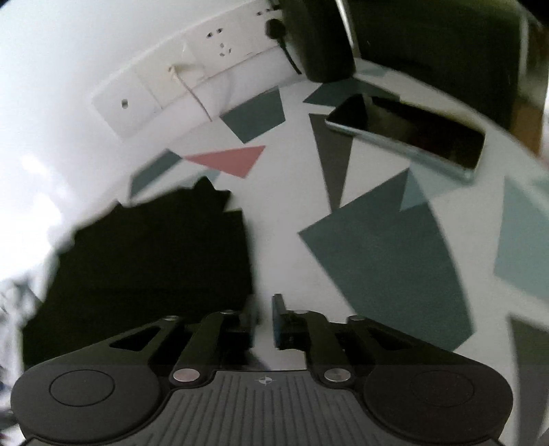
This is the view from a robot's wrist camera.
Which is the more distant of the surface at (433, 277) and the surface at (53, 143)? Tell me briefly.
Farther: the surface at (53, 143)
Which is further into the scene, the surface at (83, 391) or the surface at (384, 96)? Tell me briefly.
The surface at (384, 96), I'd say.
camera to the surface at (127, 236) distance pls
Round it. Answer in a sentence.
That's 11 in.
How much distance separates the camera from the surface at (427, 139)? Round it. Tell me briefly.
Somewhere near 7 in.
For the log: distance between the surface at (83, 391) and the surface at (127, 236)? Round it. Tell me briefly.
~11 in
Range to the surface at (229, 291)? Round it. Answer in a sentence.
The depth is 7 in.
Checking: how far is the surface at (427, 139) from the surface at (229, 291)? Round it. Tell me briefly.
About 9 in, straight-line.
How much distance lies between the surface at (53, 143) and the surface at (433, 277), point to point? Round it. Answer in a sentence.
My estimate is 20 in.
